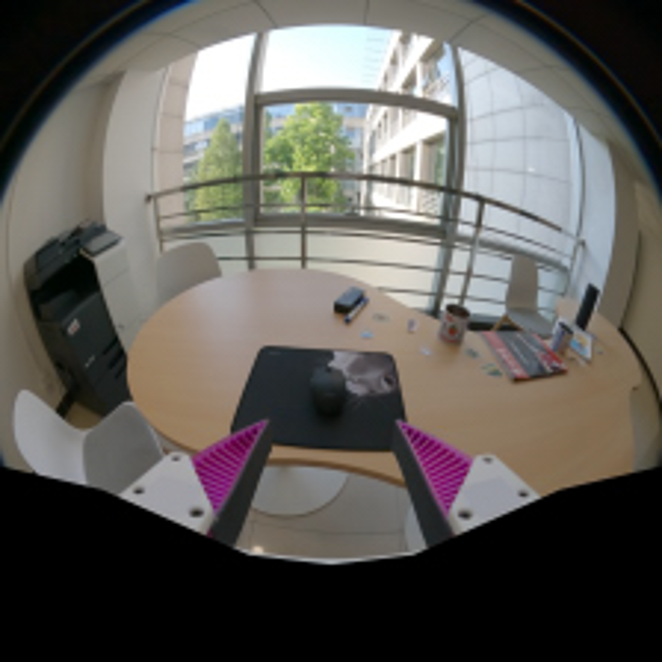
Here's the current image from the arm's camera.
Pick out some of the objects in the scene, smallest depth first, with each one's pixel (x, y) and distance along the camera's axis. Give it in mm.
1. black computer mouse: [326, 385], 425 mm
2. black mouse pad: [276, 391], 470 mm
3. magazine: [524, 356], 571 mm
4. mug: [453, 320], 579 mm
5. white cabinet: [119, 314], 1076 mm
6. white chair: [181, 267], 1143 mm
7. white chair: [521, 294], 1401 mm

